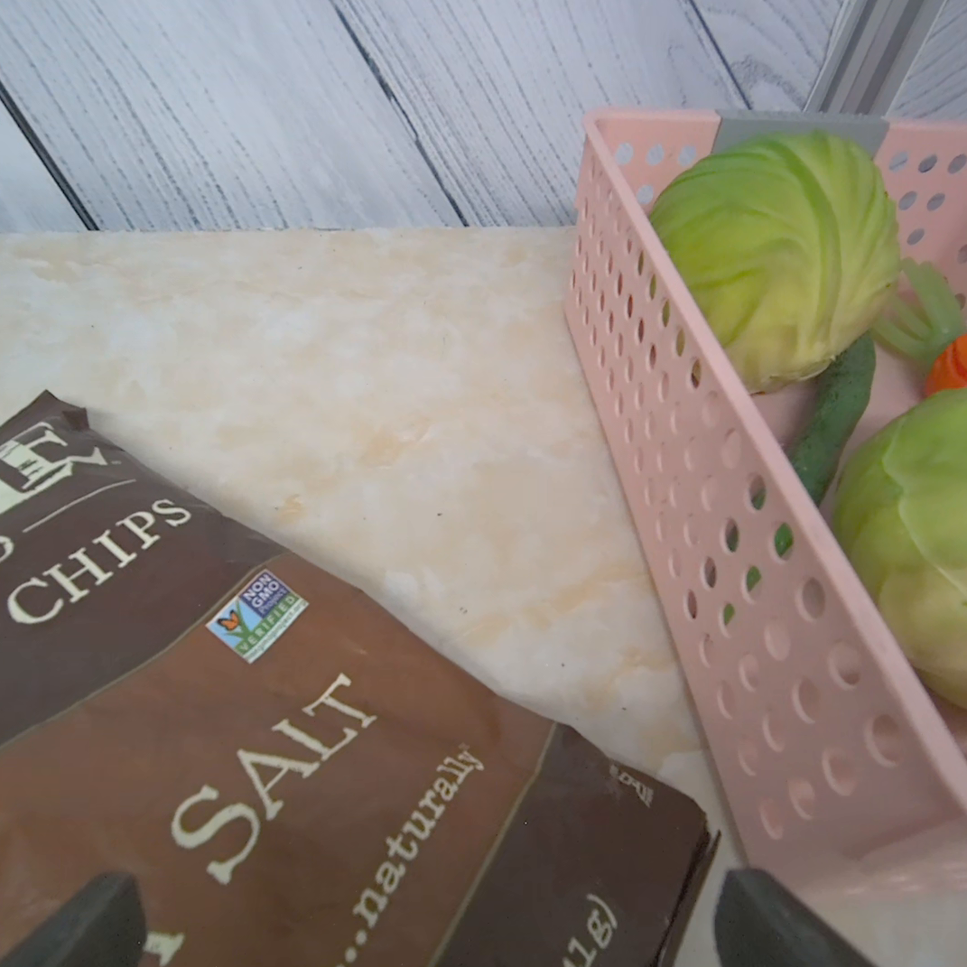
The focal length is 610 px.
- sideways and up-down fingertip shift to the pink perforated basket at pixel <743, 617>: right by 7.4 centimeters, up by 0.7 centimeters
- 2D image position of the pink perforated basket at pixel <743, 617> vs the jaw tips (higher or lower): higher
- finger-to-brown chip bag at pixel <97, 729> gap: 9.1 centimeters
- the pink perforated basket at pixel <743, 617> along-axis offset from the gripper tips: 6.0 centimeters
